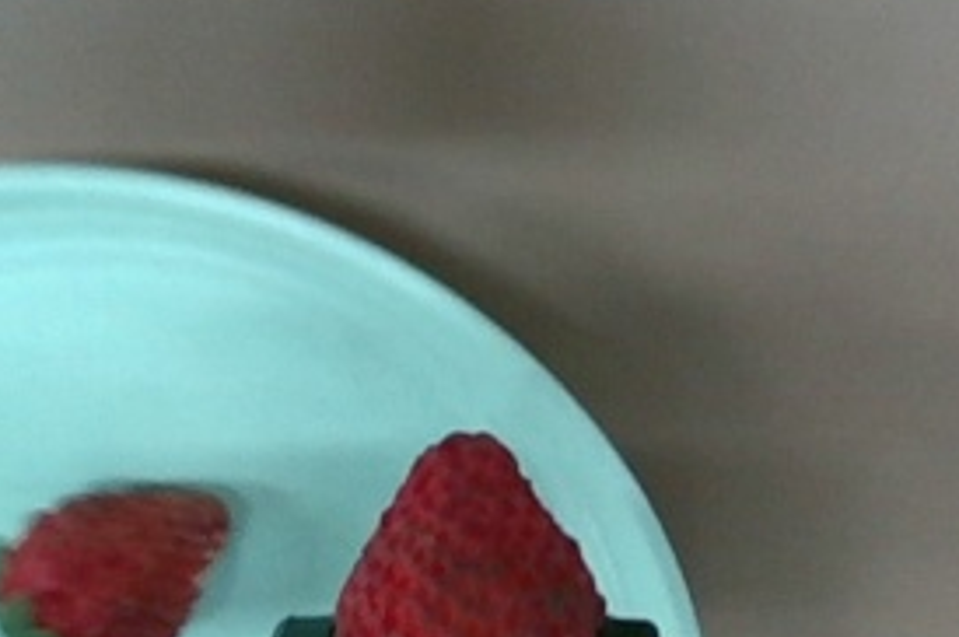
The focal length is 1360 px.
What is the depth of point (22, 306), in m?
0.215
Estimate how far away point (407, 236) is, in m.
0.220
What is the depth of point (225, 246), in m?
0.205
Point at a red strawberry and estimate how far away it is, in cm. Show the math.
Position in the image: (470, 610)
Edges: (337, 619), (600, 619)
Apparent size = 600 - 337 = 263 px
True size ≈ 2.9 cm
Distance = focal length * true size / apparent size = 1360 * 2.9 / 263 = 15.0 cm
